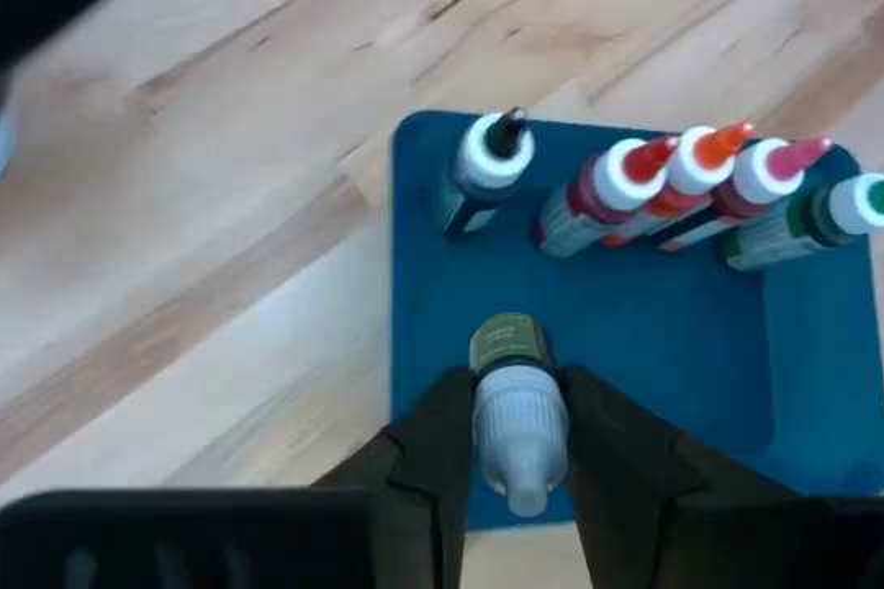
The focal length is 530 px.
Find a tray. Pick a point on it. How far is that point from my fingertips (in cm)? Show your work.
Where the fingertips would meet: at (521, 392), depth: about 11.0 cm
Tray: at (739, 350), depth: about 33.4 cm
Ahead = object depth - fingertip depth = 33.4 - 11.0 = 22.4 cm
Right of the fingertips: about 15.9 cm
Down from the fingertips: about 1.3 cm
Total distance = sqrt(ahead^2 + right^2 + down^2) = sqrt(22.4^2 + 15.9^2 + 1.3^2) = 27.5 cm
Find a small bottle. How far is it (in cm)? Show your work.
Location: (495, 149)
Edges: (454, 157), (517, 189)
Size in the image = sqrt((517 - 454)^2 + (189 - 157)^2) = 71 px
Real size: about 3.0 cm
Distance = focal length * real size / size in the image = 530 * 3.0 / 71 = 22.4 cm
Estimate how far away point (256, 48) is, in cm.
29.6
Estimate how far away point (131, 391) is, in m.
0.262
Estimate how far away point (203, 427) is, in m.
0.266
